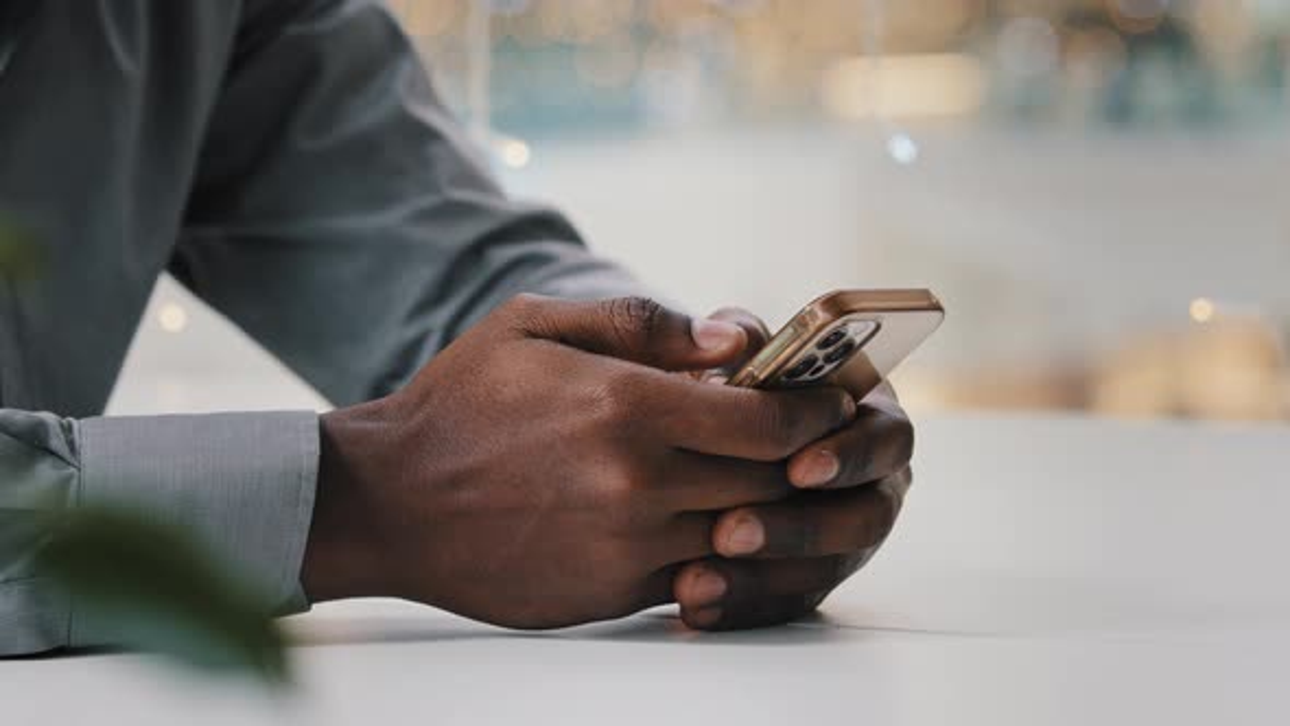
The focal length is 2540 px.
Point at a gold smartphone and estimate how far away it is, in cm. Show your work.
Pixel: (845, 342)
Edges: (731, 379), (943, 309)
Apparent size = sqrt((943 - 731)^2 + (379 - 309)^2) = 223 px
Actual size ≈ 6.5 cm
Depth = focal length * actual size / apparent size = 2540 * 6.5 / 223 = 74.0 cm
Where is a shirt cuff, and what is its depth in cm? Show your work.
Pixel: (210, 490)
Edges: (81, 471), (311, 508)
Apparent size = sqrt((311 - 81)^2 + (508 - 471)^2) = 233 px
Actual size ≈ 6.7 cm
Depth = focal length * actual size / apparent size = 2540 * 6.7 / 233 = 73.0 cm
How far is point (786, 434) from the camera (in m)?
0.737
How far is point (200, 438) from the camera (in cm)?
73.2
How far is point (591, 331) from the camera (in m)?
0.751
